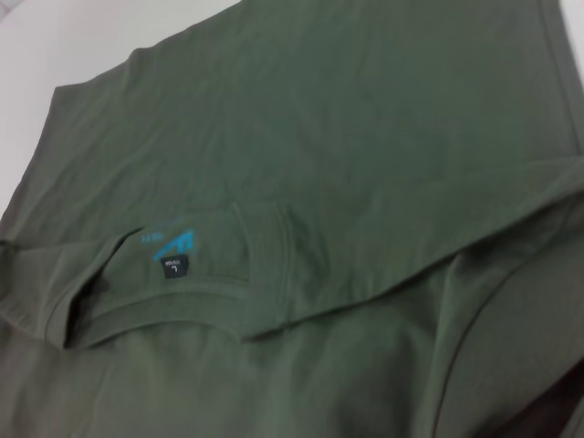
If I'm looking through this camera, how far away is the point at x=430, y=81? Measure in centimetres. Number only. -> 32.4
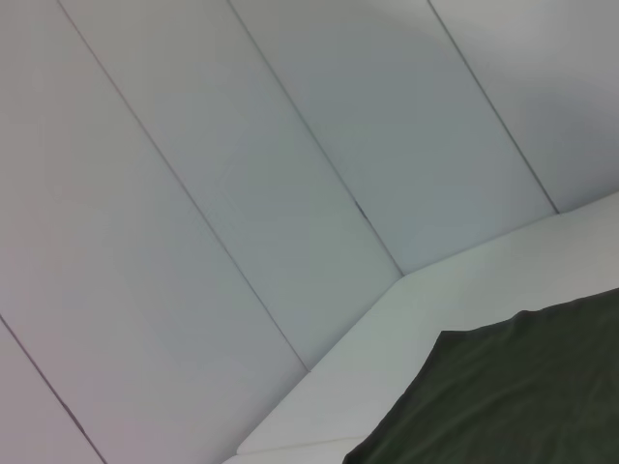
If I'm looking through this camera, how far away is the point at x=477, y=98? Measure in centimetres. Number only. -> 100.8
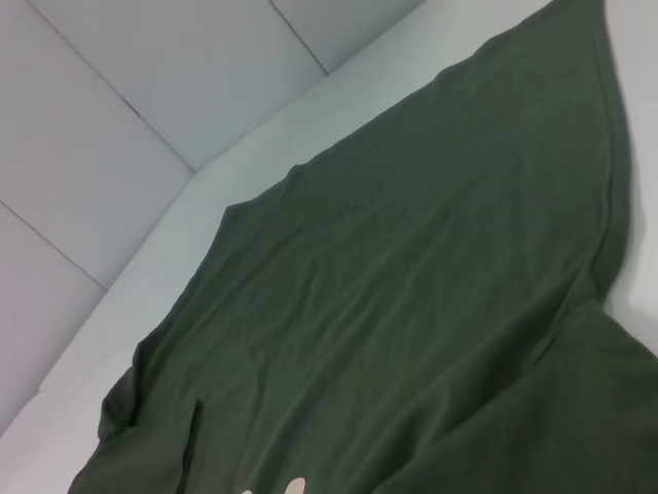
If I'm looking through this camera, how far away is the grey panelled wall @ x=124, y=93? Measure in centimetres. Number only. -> 120.1
